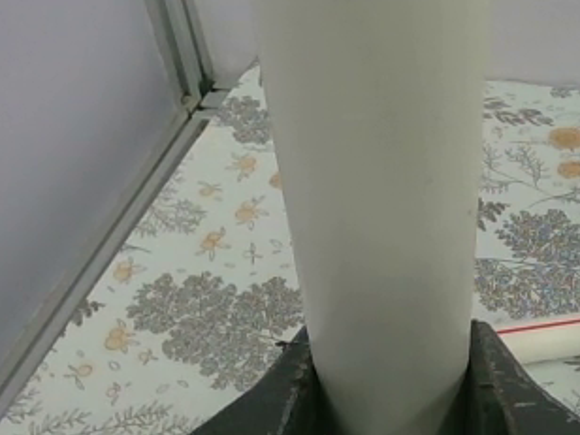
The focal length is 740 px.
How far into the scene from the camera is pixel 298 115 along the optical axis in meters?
0.076

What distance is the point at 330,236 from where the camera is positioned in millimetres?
86

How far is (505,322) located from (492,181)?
13.6cm

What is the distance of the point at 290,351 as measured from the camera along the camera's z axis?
0.426 feet

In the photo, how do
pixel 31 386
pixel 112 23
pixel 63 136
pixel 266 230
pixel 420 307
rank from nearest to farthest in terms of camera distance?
pixel 420 307
pixel 31 386
pixel 266 230
pixel 63 136
pixel 112 23

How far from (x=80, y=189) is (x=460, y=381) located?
0.536m

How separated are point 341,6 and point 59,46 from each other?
54.4cm

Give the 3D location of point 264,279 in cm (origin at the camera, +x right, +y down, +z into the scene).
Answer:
(-1.6, 4.2, 50.0)

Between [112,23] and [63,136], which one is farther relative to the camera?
[112,23]

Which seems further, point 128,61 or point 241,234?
point 128,61

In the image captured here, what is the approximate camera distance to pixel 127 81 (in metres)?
0.654

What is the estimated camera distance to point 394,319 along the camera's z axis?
0.093 m

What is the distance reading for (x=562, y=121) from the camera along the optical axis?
1.896 ft

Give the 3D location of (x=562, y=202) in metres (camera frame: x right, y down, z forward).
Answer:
(0.195, -0.011, 0.509)

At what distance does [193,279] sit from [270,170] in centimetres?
11.9

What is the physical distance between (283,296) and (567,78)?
0.320m

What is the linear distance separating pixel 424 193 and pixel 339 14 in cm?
2.3

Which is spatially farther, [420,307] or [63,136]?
[63,136]

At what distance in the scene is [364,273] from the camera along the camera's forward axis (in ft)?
0.288

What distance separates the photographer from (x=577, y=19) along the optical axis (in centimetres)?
57.5

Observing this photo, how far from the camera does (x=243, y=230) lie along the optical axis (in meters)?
0.539

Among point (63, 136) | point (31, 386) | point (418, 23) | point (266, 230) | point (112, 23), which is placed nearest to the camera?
point (418, 23)

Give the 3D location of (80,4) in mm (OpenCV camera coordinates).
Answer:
(-154, -158, 587)
